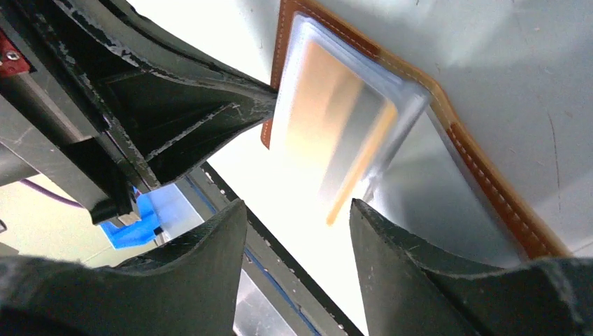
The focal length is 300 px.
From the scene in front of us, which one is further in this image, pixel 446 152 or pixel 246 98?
pixel 246 98

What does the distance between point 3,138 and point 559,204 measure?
175 mm

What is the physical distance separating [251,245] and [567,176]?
11.71 inches

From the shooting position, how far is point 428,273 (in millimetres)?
61

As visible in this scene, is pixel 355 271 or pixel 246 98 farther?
pixel 355 271

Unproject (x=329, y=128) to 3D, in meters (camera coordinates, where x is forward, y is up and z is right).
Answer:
(0.148, 0.020, 0.015)

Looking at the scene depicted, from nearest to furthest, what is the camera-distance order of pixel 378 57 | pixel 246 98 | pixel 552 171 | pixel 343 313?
pixel 552 171 → pixel 378 57 → pixel 246 98 → pixel 343 313

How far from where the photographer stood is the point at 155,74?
0.362 feet

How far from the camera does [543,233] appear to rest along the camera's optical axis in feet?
0.359

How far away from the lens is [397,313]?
0.078 m

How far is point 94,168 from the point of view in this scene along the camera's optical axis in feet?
0.388

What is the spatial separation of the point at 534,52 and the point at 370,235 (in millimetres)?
75

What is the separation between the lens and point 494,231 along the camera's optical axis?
0.403 feet

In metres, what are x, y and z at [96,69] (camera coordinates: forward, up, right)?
(0.100, 0.033, -0.068)

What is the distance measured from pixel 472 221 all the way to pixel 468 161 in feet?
0.095

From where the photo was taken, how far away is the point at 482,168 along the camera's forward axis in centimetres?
11.5

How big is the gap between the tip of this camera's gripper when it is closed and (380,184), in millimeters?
45

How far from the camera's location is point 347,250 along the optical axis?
21.0 cm

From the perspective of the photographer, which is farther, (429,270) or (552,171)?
(552,171)

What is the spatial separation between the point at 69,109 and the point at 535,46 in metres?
0.140

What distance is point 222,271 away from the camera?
0.100 meters

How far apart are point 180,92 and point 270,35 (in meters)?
0.063

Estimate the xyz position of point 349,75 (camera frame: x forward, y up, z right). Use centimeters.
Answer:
(12.6, 3.9, 2.1)

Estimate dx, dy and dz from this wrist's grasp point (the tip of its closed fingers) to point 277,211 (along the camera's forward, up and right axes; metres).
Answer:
(0.109, -0.019, -0.017)

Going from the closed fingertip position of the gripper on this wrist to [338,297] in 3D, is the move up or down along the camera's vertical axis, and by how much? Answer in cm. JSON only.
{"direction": "down", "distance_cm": 9.2}

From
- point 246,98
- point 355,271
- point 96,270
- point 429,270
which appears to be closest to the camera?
point 96,270

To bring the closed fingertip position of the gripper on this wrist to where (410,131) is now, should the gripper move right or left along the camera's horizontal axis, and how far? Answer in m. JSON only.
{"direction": "right", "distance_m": 0.048}
